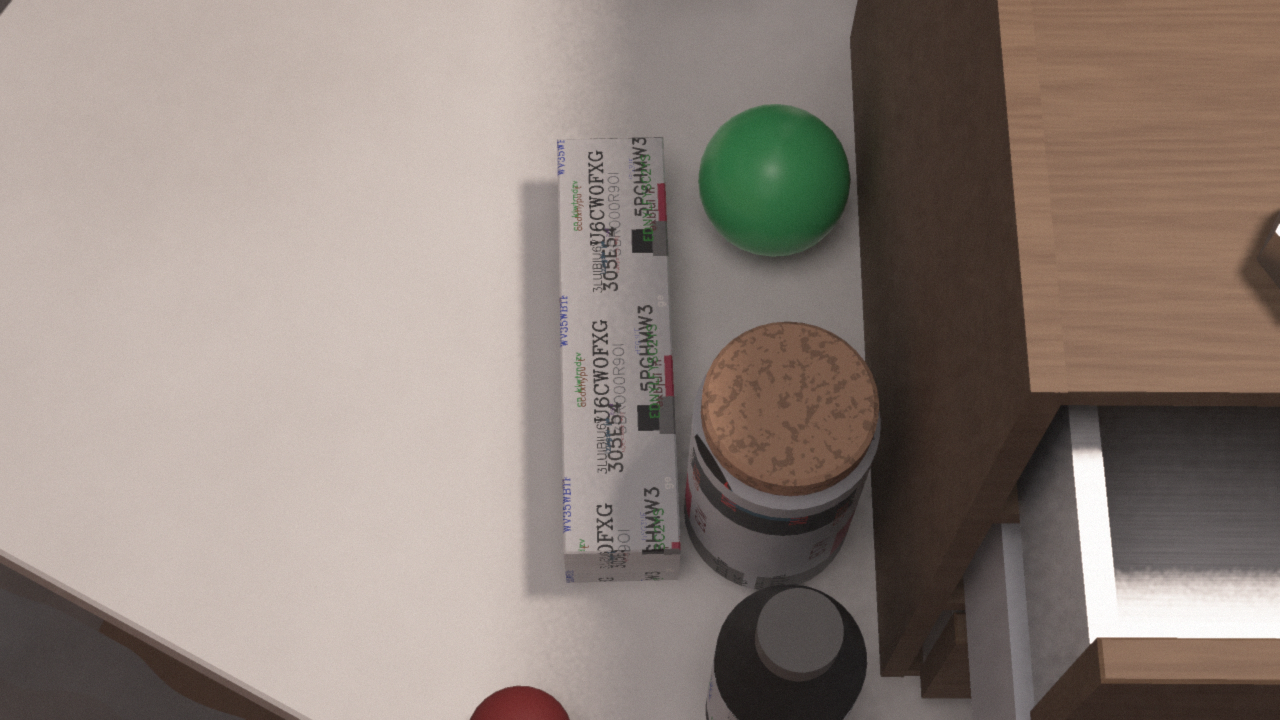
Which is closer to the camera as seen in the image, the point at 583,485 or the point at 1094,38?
the point at 1094,38

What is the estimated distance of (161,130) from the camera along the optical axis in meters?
0.88

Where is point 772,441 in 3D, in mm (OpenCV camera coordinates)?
(48, 29, 678)

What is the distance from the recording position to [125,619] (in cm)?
78.4

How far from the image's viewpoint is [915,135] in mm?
691

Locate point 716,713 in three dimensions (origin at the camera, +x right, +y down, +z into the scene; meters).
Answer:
(0.029, 0.136, 0.725)

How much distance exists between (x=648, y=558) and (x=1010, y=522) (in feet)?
0.68

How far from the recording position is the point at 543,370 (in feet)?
2.72

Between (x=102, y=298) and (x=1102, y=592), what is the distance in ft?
1.66

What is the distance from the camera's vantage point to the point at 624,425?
0.78 metres

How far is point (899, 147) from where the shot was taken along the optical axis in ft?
2.40

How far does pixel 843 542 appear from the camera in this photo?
2.603 ft

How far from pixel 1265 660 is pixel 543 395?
406 millimetres

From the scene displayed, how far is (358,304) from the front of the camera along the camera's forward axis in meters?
0.84

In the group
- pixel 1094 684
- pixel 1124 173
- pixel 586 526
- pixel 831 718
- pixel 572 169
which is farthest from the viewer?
pixel 572 169

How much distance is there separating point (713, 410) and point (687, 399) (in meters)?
0.14

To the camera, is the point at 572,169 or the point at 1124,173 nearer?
the point at 1124,173
